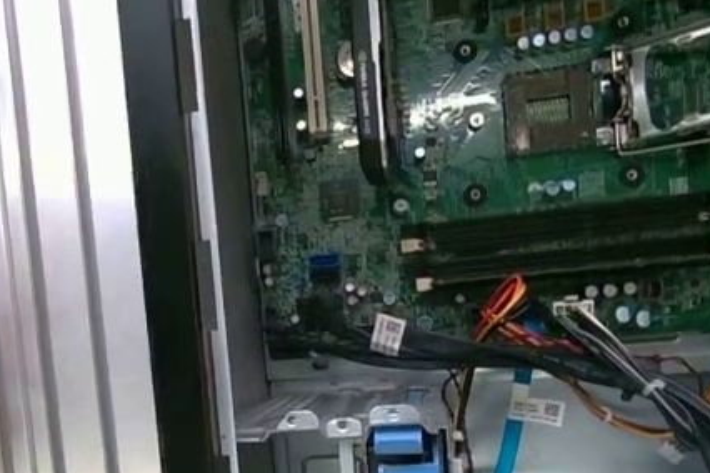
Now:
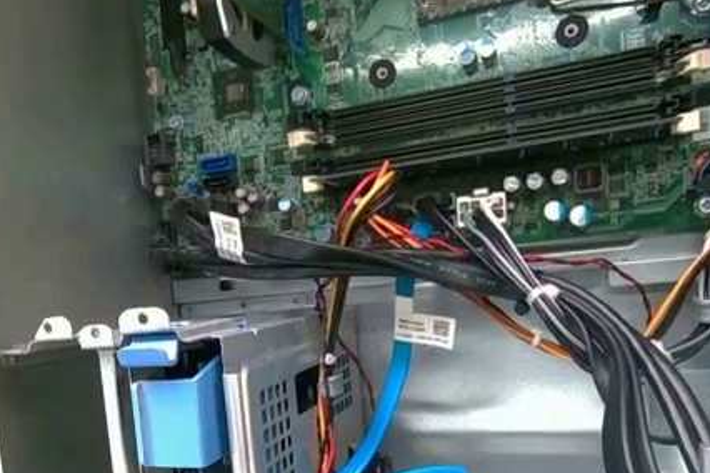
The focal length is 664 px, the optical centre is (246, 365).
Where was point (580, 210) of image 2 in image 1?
[644, 314]
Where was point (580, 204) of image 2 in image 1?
[642, 309]
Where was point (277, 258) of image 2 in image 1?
[426, 353]
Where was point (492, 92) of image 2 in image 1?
[571, 218]
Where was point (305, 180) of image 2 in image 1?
[420, 282]
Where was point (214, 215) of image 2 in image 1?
[381, 316]
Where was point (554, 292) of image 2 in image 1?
[661, 385]
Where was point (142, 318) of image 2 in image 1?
[392, 413]
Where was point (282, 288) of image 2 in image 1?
[375, 369]
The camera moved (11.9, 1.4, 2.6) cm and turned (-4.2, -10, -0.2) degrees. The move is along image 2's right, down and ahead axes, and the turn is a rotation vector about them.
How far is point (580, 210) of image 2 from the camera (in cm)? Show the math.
Match in image 1: (644, 314)
Lens distortion: small
With the camera's turn undone = (644, 314) rotated by (4.2, 10, 0.2) degrees = (827, 256)
Disparity in x = 827 − 580 = 247 px
Pixels from centre = 827 − 246 = 581 px
Depth = (focal length × move right − pixels from centre × move ahead) / disparity = (664 × 11.9 − 581 × 2.6) / 247 = (7901.6 − 1510.6) / 247 = 6391 / 247 = 25.9 cm
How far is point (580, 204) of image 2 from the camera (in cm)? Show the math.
Match in image 1: (642, 309)
Lens distortion: small
With the camera's turn undone = (642, 309) rotated by (4.2, 10, 0.2) degrees = (825, 250)
Disparity in x = 825 − 580 = 245 px
Pixels from centre = 825 − 246 = 579 px
Depth = (focal length × move right − pixels from centre × move ahead) / disparity = (664 × 11.9 − 579 × 2.6) / 245 = (7901.6 − 1505.4) / 245 = 6396.2 / 245 = 26.1 cm
